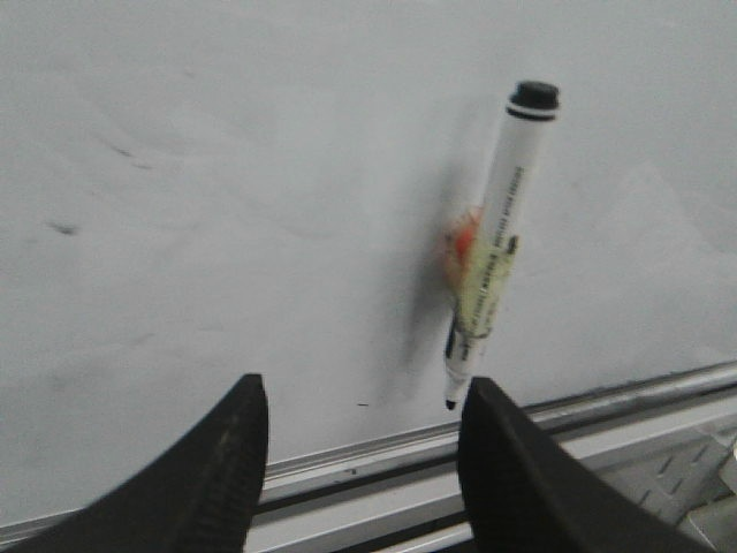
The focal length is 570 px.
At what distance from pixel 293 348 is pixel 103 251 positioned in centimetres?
7.5

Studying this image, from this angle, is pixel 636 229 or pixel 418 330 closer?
pixel 418 330

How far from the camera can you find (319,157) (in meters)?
0.17

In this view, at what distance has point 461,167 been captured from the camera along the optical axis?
192 millimetres

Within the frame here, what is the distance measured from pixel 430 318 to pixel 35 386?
0.14 metres

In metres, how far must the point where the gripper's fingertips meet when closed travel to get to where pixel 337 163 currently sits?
0.08

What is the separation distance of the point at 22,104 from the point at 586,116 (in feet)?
0.56

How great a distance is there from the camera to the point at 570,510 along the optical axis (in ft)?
0.23

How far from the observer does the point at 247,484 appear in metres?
0.10

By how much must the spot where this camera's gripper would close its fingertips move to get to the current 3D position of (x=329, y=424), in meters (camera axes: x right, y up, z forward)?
(-0.016, -0.039, 0.123)

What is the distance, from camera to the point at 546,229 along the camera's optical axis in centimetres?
22.7

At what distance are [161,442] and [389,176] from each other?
126 mm

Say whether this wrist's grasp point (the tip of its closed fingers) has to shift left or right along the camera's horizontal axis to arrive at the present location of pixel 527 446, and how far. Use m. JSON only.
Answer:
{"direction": "right", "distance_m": 0.024}

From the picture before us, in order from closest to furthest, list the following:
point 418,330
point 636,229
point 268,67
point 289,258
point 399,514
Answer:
point 268,67, point 289,258, point 418,330, point 636,229, point 399,514

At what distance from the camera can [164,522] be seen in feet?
0.21

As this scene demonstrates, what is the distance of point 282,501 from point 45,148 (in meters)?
0.18

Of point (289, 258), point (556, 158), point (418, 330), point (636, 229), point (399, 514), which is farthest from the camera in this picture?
point (399, 514)

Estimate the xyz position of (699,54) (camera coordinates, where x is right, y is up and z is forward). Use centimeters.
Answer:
(11.9, 7.2, 20.7)

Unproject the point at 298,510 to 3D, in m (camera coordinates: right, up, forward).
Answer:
(-0.034, -0.124, 0.276)

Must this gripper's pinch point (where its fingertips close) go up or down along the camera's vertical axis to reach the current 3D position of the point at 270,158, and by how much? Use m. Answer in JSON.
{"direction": "up", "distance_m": 0.060}

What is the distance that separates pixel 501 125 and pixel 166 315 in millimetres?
122

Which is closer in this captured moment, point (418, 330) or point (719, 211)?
point (418, 330)

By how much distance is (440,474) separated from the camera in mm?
296

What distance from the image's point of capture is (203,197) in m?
0.16

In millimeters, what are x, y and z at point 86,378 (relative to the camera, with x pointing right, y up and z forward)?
(-88, -39, 179)

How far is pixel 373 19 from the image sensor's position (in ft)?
0.50
